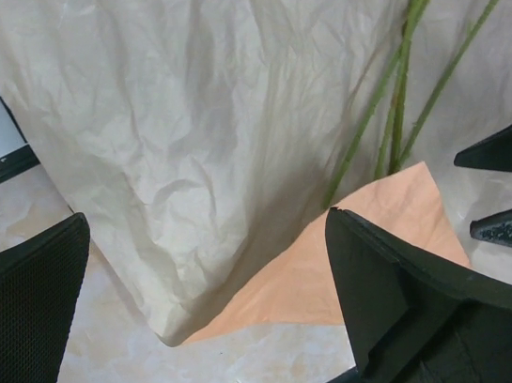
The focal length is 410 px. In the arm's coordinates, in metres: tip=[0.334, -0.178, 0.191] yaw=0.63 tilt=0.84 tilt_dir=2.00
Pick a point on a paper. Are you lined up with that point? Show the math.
Paper: pixel (181, 59)
Spot straight below the gripper: (165, 182)
Gap right in the image ≈ 0.010 m
Gap up in the image ≈ 0.090 m
Image right, in the arm's axes = (cos(yaw), sin(yaw)) = (cos(0.63), sin(0.63)) = (0.808, 0.589)
Image up, in the arm's axes = (-sin(yaw), cos(yaw)) = (-0.589, 0.808)
Move = gap right * image right + gap up * image up = 0.010 * (0.808, 0.589) + 0.090 * (-0.589, 0.808) = (-0.045, 0.079) m
New position = tip + move = (0.334, -0.178) + (-0.045, 0.079) = (0.289, -0.099) m
Distance to move = sqrt((-0.045)^2 + 0.079^2) = 0.091 m
Lined up (within 0.02 m)? 0.091 >= 0.02, so no
